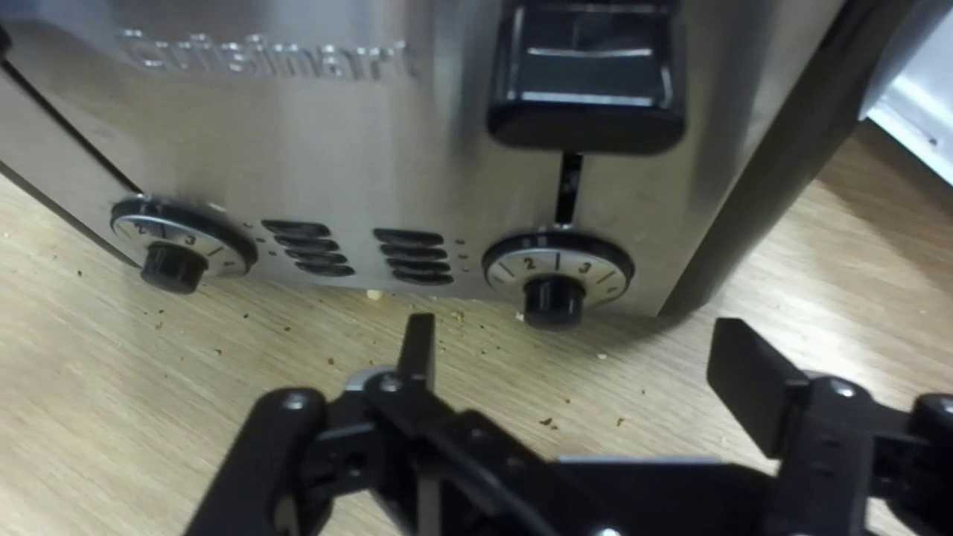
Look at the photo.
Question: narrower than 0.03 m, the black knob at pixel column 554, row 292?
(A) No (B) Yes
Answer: (B)

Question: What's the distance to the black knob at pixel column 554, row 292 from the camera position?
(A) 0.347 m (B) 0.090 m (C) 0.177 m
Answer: (C)

